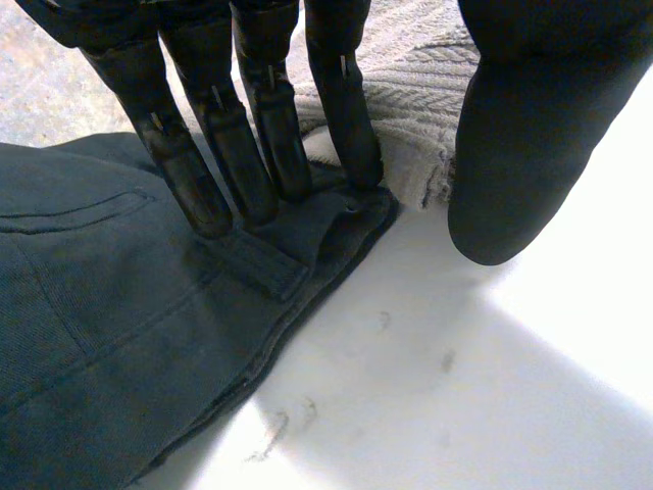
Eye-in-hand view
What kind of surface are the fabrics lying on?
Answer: A smooth white surface with some smudges
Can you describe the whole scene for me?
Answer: A black robotic hand reaches down from the top of the view, with its fingertips over a dark fabric item that has stitched seams and a belt-loop-like strip. A light, textured knit or towel-like fabric lies behind the fingers. The pale surface underneath has a few smudges and bright patches of light.
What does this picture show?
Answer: It shows a black robotic hand touching a dark piece of stitched fabric beside a lighter textured one on a white surface.
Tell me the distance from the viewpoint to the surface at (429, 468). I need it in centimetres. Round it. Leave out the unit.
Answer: 9
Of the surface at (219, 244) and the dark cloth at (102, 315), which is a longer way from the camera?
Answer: surface at (219, 244)
